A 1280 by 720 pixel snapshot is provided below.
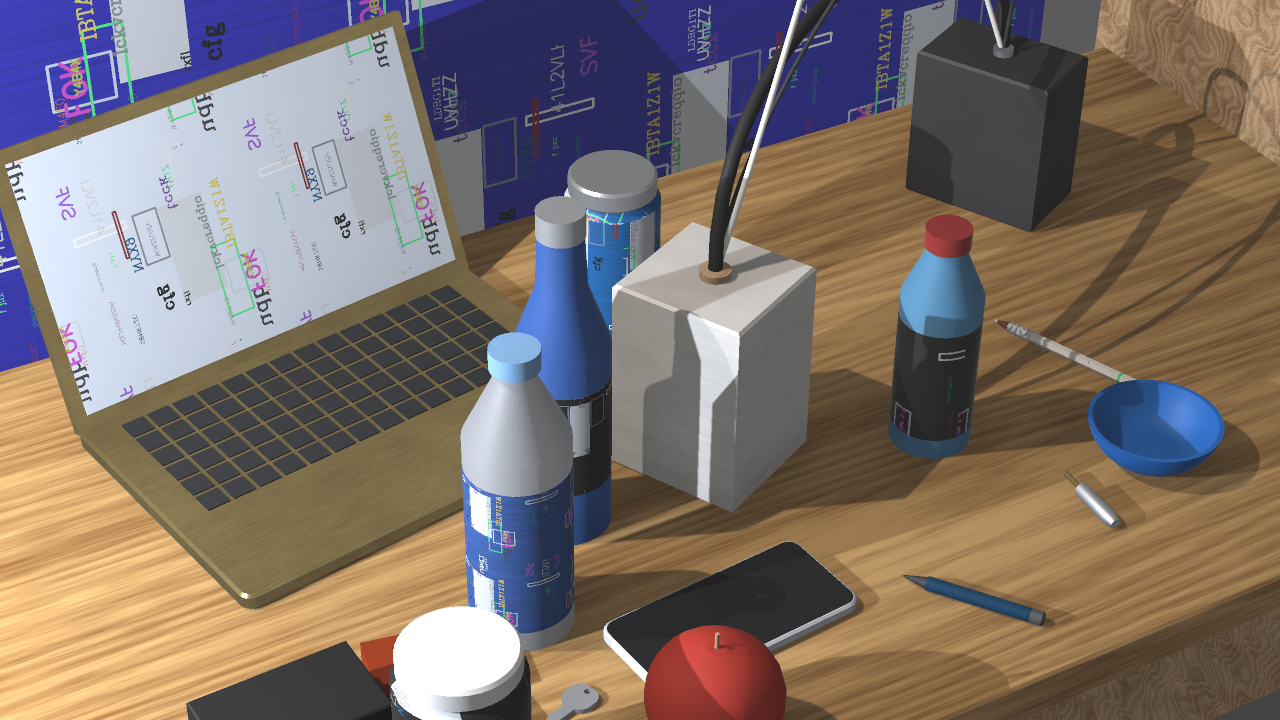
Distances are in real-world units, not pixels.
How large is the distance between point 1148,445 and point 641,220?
14.45 inches

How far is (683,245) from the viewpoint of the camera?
153.4 cm

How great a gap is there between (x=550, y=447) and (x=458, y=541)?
0.183 meters

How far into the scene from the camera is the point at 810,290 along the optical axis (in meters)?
1.520

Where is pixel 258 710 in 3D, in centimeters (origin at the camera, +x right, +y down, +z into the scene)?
(-20.7, 19.1, 131.1)

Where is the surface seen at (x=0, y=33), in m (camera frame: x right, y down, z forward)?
(-0.435, -0.222, 1.640)

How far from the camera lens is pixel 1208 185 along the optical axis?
6.111 ft

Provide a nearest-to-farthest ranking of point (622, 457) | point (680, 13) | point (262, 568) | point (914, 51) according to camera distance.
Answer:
1. point (262, 568)
2. point (622, 457)
3. point (680, 13)
4. point (914, 51)

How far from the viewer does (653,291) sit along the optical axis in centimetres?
149.2

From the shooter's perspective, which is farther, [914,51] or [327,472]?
[914,51]

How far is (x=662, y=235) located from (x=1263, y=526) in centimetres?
50.4

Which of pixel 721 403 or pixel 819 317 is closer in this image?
pixel 721 403

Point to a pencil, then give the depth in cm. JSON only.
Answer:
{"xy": [1064, 352], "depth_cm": 167.4}

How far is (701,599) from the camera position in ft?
4.796

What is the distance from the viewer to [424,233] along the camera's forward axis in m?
1.716

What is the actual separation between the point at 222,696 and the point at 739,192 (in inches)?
17.40

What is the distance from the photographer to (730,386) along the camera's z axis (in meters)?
1.482

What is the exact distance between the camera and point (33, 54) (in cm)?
166.1

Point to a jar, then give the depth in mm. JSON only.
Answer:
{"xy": [460, 668], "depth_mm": 1259}
